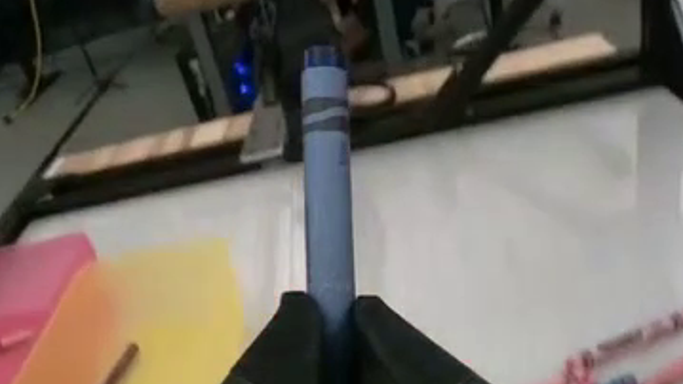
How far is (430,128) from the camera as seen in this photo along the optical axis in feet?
2.289

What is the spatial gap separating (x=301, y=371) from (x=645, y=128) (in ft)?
2.065

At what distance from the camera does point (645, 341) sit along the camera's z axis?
389 millimetres

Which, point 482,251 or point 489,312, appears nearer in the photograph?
point 489,312

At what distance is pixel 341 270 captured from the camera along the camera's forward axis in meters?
0.100

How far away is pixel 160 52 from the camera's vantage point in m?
4.064

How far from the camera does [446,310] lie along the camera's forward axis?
0.451 metres

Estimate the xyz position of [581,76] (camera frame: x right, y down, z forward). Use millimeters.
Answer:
(261, -125, 711)

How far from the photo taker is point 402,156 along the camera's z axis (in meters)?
0.683

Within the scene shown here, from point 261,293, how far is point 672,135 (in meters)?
0.406

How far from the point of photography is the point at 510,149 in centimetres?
64.8

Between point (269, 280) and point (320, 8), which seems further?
point (320, 8)

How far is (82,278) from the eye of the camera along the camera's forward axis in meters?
0.472

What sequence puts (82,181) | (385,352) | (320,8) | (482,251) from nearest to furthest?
1. (385,352)
2. (482,251)
3. (320,8)
4. (82,181)

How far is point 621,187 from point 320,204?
0.502 m

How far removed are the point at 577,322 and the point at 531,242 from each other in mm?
98

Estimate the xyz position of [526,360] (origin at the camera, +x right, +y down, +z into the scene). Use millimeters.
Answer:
(115, 106, 395)
